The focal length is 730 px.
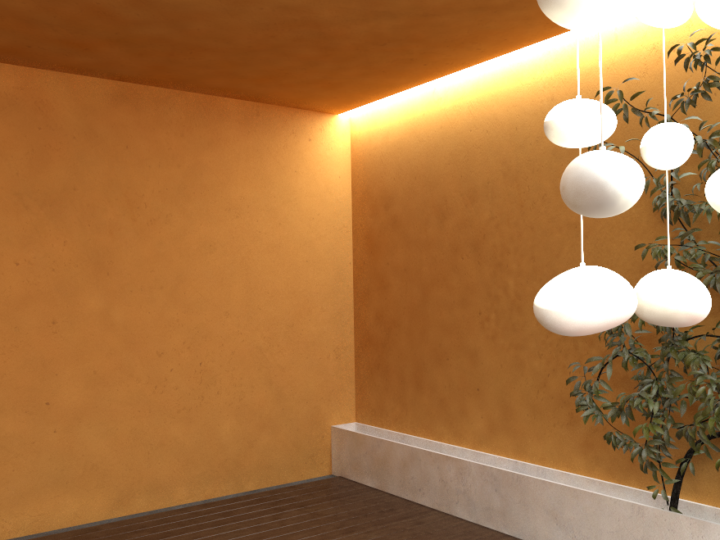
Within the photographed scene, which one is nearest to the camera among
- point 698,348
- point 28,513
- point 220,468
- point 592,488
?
point 698,348

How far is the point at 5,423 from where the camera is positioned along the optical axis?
15.0ft

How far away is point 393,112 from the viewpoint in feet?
18.8

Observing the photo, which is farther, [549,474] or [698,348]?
[549,474]

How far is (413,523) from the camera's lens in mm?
4667

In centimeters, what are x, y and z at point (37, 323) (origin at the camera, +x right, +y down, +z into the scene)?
(-208, 34, 470)

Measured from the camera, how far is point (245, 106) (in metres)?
5.64

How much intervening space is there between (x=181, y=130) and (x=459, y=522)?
3346 millimetres

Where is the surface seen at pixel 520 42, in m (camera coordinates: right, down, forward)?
(0.97, -1.37, 4.39)

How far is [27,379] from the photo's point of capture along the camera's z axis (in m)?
4.66

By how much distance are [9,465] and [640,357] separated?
12.6ft

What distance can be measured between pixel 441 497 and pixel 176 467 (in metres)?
1.90

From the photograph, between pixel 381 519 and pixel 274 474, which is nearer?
pixel 381 519

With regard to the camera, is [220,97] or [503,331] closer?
[503,331]

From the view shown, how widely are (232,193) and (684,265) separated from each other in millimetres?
3336

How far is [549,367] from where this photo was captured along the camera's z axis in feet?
14.7

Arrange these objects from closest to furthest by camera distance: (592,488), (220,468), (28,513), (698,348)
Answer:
1. (698,348)
2. (592,488)
3. (28,513)
4. (220,468)

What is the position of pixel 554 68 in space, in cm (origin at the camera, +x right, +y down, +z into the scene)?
(119, -123, 445)

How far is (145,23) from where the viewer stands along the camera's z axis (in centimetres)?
399

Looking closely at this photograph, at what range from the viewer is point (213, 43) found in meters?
4.32

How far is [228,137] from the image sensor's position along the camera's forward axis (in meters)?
5.54

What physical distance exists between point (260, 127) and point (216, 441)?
2427mm

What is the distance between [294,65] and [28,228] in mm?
2012
